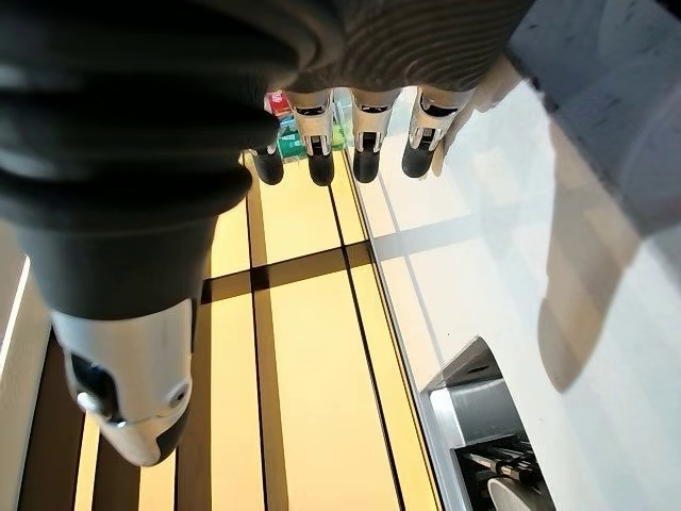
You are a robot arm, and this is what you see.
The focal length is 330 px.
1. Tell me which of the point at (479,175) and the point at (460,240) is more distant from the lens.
The point at (460,240).
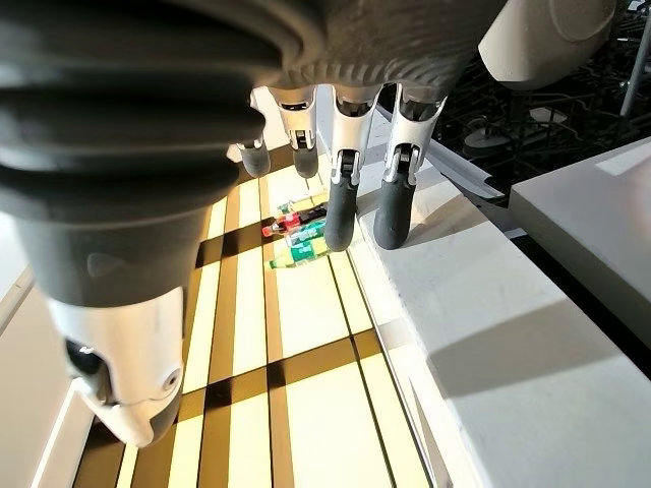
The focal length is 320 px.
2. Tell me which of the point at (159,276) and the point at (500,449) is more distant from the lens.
The point at (500,449).
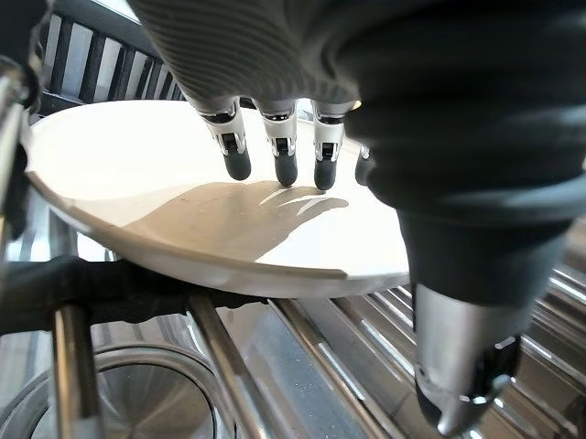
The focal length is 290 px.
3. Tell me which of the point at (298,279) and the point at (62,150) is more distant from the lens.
The point at (62,150).
